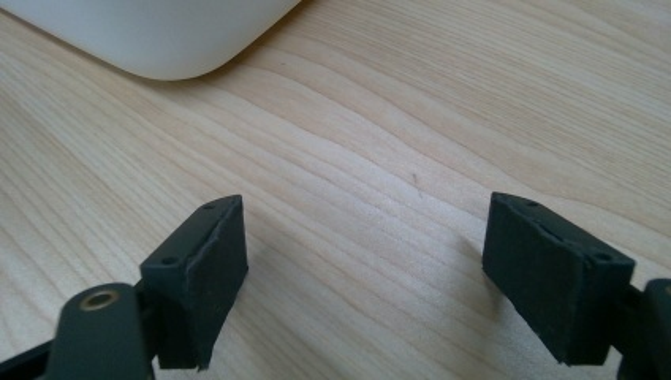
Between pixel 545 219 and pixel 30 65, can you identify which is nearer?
pixel 545 219

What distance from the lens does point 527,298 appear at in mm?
75

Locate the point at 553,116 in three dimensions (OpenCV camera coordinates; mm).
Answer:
(87, -29, 136)

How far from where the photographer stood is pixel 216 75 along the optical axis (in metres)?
0.147

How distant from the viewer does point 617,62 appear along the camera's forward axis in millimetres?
150

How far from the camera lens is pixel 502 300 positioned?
0.102 meters

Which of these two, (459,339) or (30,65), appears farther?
(30,65)

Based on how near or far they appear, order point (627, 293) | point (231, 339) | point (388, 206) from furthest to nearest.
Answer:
point (388, 206)
point (231, 339)
point (627, 293)

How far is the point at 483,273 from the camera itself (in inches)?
4.16

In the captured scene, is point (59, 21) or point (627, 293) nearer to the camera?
point (627, 293)

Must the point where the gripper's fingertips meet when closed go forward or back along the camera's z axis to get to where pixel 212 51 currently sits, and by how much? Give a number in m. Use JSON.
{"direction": "forward", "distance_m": 0.019}

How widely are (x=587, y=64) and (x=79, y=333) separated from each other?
0.195m

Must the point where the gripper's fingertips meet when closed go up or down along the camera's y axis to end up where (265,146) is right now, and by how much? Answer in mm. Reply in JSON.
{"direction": "up", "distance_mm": 23}

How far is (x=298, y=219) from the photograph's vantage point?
4.50 inches

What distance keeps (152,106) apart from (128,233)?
5.5 cm

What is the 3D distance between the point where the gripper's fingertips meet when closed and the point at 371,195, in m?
0.009

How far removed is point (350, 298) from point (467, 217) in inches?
1.87

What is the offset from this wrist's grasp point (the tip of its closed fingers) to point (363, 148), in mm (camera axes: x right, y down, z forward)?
(2, -22, 16)

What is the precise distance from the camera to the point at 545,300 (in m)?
0.070

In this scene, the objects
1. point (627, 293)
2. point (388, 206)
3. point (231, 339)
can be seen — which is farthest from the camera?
point (388, 206)

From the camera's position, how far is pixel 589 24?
16.2 centimetres

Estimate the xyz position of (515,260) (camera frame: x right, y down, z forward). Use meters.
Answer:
(0.042, 0.016, 0.079)

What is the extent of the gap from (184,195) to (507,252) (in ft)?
0.331

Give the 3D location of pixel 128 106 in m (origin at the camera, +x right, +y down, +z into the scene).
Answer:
(-0.083, -0.033, 0.138)

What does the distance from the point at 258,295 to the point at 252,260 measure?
0.011m

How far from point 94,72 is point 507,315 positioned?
7.24 inches

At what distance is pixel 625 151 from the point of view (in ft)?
0.420
